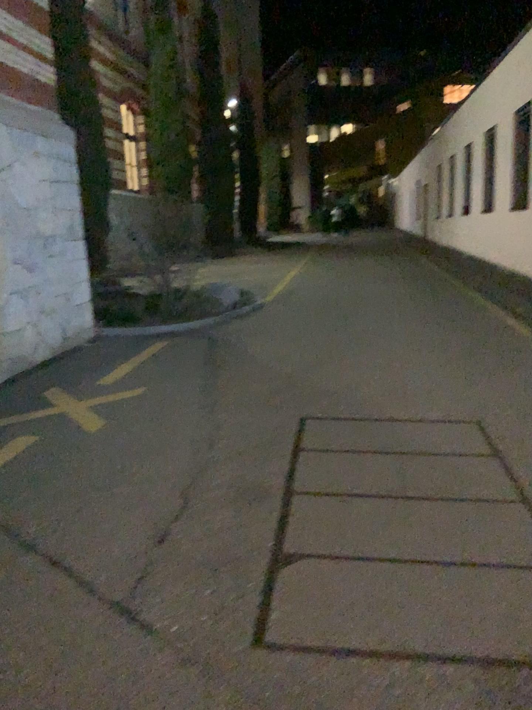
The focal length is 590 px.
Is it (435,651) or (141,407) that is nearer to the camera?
(435,651)

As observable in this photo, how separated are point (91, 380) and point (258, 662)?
3503 millimetres

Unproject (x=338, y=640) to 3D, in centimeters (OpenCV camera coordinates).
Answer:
(24, 97, 196)

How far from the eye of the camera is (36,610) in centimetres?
215

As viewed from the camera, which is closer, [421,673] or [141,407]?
[421,673]

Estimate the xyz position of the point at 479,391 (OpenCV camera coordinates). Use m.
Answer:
(1.59, 0.33, 4.39)

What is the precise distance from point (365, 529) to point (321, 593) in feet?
1.68

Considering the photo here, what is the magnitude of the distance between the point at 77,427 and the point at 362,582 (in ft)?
7.88

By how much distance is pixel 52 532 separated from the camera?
8.75 feet

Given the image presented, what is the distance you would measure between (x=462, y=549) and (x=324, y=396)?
6.64 feet

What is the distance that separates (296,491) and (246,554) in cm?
60

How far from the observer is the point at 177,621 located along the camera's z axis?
208 cm

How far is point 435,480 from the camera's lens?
306 centimetres

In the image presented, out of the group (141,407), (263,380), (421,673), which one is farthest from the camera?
(263,380)

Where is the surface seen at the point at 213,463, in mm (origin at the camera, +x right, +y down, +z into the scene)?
(-294, 661, 3373)

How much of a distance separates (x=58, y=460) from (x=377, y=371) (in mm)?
2623

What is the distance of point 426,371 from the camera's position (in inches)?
191

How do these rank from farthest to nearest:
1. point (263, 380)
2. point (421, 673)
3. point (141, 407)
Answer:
point (263, 380) > point (141, 407) > point (421, 673)

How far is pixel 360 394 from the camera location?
442cm

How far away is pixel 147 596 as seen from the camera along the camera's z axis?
221 cm

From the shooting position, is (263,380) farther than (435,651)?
Yes

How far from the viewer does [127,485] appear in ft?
10.2

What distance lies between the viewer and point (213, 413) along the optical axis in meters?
4.18
